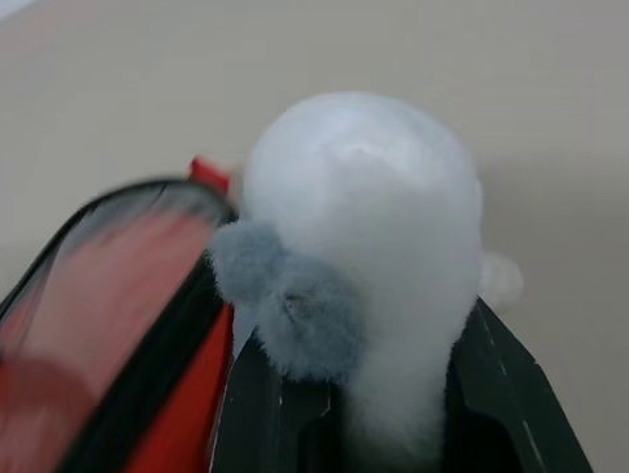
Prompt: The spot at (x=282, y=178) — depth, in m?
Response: approximately 0.069 metres

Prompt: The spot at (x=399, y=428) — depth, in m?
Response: approximately 0.065 metres

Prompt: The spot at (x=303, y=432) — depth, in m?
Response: approximately 0.057 metres

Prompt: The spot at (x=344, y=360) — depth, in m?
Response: approximately 0.062 metres

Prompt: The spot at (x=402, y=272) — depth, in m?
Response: approximately 0.064 metres

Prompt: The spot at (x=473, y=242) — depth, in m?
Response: approximately 0.072 metres

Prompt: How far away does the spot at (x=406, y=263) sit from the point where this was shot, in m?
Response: approximately 0.064 metres

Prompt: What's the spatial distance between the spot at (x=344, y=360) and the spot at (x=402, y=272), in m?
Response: approximately 0.013 metres

